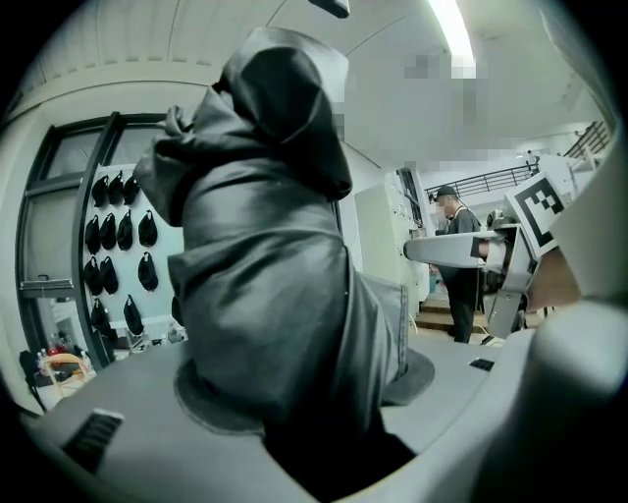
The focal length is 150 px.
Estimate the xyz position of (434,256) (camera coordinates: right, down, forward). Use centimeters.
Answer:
(12.8, 0.5, 12.9)

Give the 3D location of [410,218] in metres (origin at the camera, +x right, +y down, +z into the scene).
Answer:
(1.334, -0.453, 1.752)

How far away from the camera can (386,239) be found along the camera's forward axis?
4.623 ft

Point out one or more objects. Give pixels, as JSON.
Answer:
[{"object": "umbrella", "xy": [276, 256]}]

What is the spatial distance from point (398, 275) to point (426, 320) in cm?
96.7

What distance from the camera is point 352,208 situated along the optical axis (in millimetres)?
1700

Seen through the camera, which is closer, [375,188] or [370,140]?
[375,188]

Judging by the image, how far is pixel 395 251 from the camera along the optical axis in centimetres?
133.6

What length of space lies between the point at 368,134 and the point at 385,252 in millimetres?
1818

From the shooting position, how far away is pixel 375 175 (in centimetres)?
220.8

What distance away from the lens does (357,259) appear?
1.683 metres

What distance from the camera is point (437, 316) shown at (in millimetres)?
1551

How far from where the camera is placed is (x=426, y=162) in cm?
535.4

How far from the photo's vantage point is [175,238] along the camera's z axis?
2.838 ft

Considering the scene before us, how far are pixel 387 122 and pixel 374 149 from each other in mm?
640

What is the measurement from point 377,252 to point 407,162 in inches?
79.41

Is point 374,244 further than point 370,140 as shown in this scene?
No

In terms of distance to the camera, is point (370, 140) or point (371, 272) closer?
point (371, 272)
